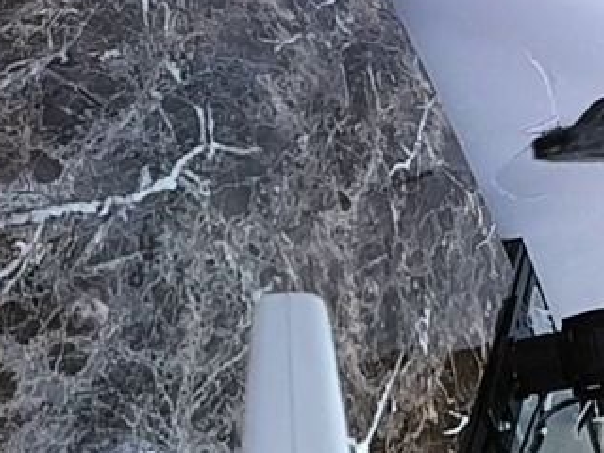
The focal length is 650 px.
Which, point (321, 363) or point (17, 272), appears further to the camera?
point (17, 272)

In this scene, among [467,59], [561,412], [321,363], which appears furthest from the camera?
[561,412]

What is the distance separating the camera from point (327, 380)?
106 millimetres

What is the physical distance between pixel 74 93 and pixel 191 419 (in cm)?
16.7

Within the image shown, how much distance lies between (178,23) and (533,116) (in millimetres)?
503

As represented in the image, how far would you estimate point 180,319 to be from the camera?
31.3cm

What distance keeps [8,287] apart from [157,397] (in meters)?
0.089

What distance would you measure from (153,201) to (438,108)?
1.472 ft

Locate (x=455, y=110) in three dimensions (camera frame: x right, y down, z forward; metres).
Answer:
(0.186, -0.141, 0.761)

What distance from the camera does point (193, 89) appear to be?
0.366 m

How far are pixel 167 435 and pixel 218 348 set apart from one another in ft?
0.191

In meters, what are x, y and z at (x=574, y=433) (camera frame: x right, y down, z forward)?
(0.390, 0.290, 0.835)

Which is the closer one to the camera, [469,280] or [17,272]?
[17,272]

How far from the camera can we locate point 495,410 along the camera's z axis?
1.949 feet

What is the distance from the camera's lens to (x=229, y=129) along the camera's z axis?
0.384 metres

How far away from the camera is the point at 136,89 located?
329 millimetres

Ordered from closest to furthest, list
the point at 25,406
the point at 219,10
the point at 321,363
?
the point at 321,363 → the point at 25,406 → the point at 219,10

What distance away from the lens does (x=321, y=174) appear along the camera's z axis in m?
0.456

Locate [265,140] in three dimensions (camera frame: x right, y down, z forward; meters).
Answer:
(-0.023, -0.055, 0.411)

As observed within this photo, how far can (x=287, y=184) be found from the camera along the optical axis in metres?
0.420

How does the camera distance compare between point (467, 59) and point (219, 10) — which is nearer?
point (219, 10)

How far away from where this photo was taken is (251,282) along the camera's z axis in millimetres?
365

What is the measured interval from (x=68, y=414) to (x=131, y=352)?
0.148ft
